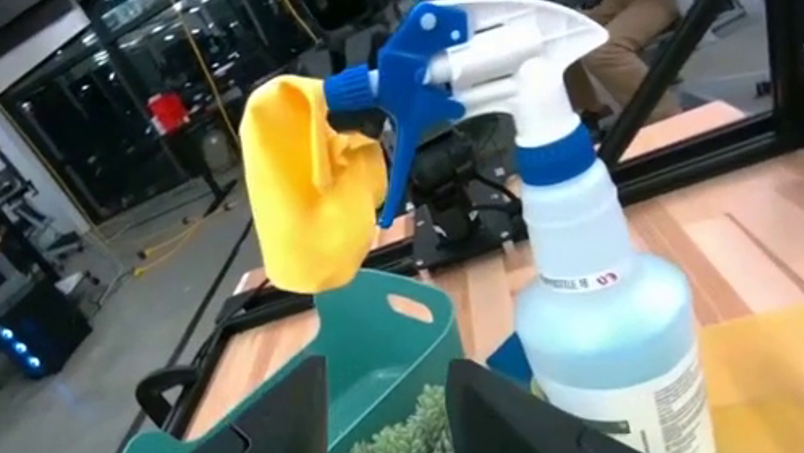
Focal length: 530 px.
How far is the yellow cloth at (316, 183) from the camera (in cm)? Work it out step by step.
Actual span ~ 13.0 cm
Edges: (296, 76), (337, 286)
Span in pixels = sqrt((337 - 296)**2 + (286 - 76)**2) = 214 px
Distance = focal length * actual span / span in pixels = 530 * 13.0 / 214 = 32.2 cm
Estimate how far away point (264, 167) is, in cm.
31.8
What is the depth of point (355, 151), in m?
0.341
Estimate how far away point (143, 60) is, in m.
4.351
